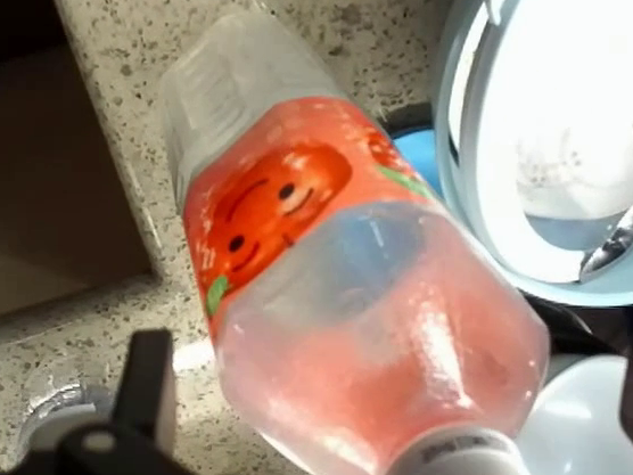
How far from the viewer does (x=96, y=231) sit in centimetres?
59.7

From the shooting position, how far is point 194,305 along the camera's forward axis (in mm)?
483

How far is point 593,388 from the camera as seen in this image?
474 millimetres

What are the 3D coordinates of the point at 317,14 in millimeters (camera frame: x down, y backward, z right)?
(-111, -425, -1)

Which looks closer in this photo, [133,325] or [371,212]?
[371,212]

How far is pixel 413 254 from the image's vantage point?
20.4 cm

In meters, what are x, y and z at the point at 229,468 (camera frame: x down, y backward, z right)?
(0.153, -0.542, -0.058)

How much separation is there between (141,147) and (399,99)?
139 millimetres

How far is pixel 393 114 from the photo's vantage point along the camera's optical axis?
459mm

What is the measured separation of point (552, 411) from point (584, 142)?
15.2 centimetres

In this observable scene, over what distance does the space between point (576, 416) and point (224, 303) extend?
0.330m

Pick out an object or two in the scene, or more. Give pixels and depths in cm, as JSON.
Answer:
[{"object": "bottle", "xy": [359, 328], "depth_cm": 19.9}]

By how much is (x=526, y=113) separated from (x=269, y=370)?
277mm

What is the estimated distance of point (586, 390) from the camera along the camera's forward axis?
0.472m

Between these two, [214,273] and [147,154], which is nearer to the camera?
[214,273]

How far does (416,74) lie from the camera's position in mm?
453

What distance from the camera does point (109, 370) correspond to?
0.487 metres

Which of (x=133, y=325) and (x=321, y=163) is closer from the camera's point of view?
(x=321, y=163)
